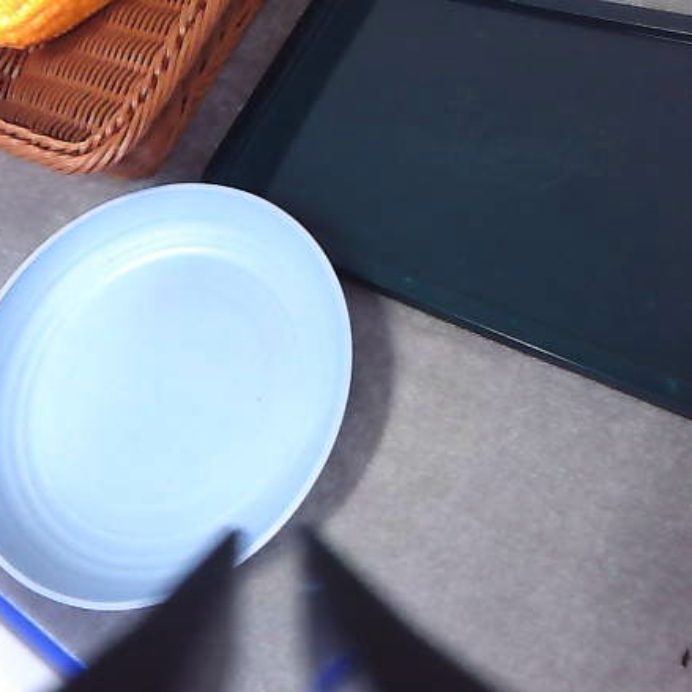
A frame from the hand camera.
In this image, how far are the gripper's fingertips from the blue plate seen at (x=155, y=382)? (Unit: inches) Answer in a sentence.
The blue plate seen at (x=155, y=382) is located 8.9 in from the end effector's fingertips.
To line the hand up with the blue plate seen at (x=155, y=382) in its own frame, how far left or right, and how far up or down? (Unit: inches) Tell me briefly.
Shift 2.2 in to the left and 2.1 in down.
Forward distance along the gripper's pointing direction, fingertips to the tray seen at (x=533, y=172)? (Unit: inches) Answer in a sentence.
The approach-axis offset between the TCP and the tray seen at (x=533, y=172) is 8.3 in.
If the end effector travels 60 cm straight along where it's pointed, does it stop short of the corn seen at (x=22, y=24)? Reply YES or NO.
NO
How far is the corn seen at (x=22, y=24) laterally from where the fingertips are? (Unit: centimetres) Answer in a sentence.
The lateral move that lines the hand up with the corn seen at (x=22, y=24) is 13.8 cm to the left.
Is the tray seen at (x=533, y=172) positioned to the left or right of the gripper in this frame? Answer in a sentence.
Relative to the end effector, the tray seen at (x=533, y=172) falls on the right.
